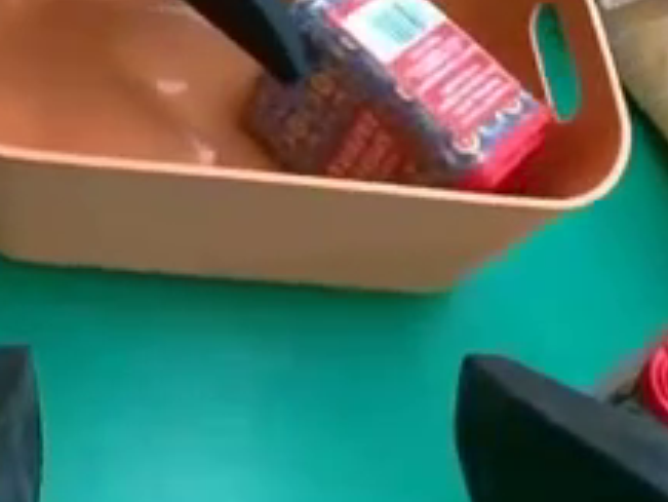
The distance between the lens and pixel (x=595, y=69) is 32.0 cm.
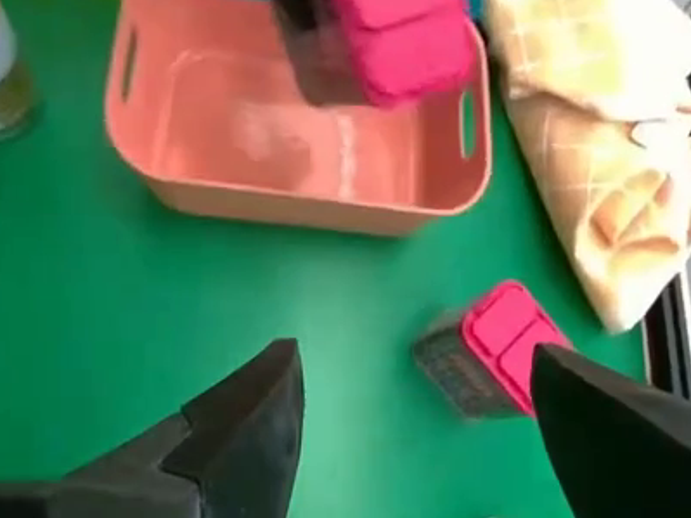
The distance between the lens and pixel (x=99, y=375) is 31.5 cm.
